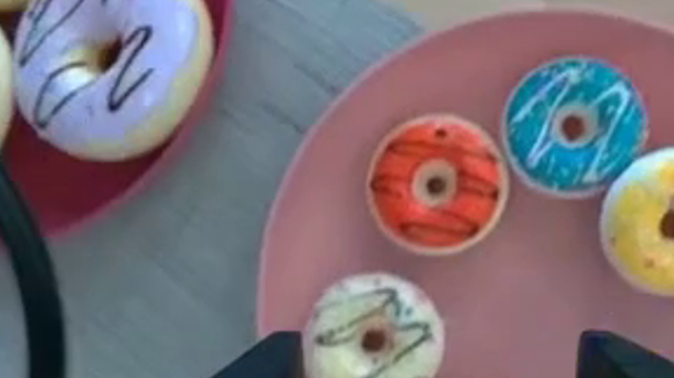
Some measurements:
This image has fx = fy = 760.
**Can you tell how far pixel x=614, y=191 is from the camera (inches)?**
9.9

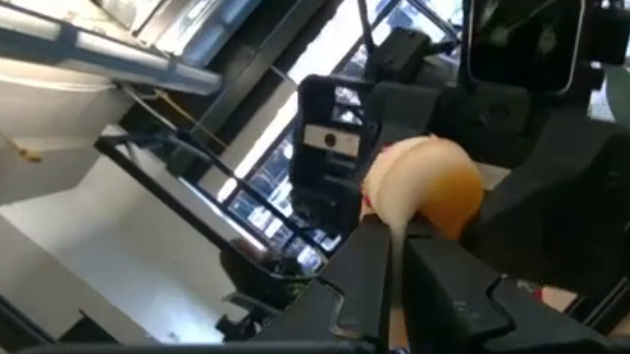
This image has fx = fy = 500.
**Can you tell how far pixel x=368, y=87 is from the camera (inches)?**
8.4

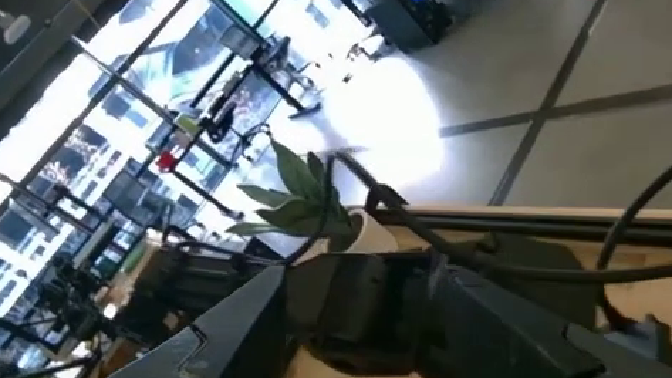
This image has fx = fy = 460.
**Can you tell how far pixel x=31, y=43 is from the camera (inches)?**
150.4

